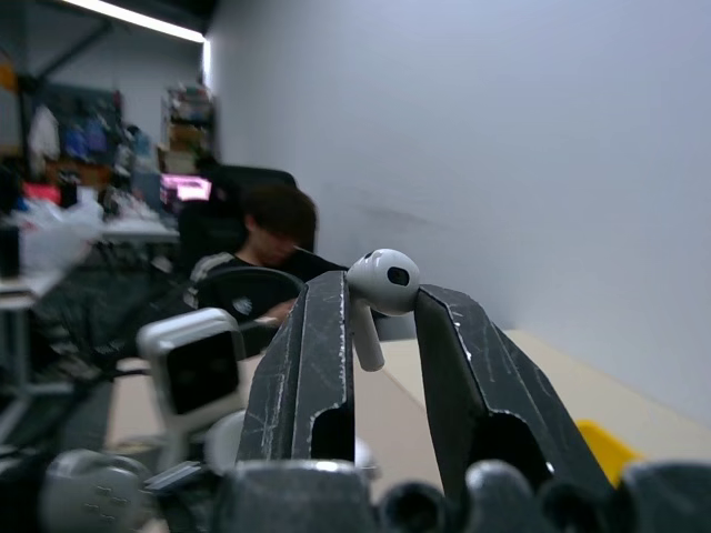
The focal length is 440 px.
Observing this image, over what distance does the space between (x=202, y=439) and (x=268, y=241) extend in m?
0.941

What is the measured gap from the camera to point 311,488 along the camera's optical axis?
4.5cm

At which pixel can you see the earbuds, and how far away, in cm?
(382,287), 9.8 cm

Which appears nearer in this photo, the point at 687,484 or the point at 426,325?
the point at 687,484

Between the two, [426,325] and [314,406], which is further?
[426,325]

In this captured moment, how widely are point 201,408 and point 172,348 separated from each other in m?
0.038

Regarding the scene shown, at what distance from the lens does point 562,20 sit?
814 mm

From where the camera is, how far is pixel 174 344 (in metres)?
0.225

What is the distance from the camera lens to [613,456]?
443 mm

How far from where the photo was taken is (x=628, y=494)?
4.6cm

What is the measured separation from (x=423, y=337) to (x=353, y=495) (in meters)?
0.050

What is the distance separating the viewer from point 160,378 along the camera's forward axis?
224 millimetres

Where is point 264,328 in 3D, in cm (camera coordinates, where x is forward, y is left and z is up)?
(26.9, 5.2, -3.8)

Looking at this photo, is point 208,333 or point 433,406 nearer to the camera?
point 433,406

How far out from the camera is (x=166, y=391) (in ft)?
0.738

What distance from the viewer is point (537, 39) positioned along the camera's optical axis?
2.830ft

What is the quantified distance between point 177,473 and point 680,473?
0.746 feet

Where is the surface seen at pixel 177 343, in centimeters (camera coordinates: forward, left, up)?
(22.5, 8.9, -4.0)
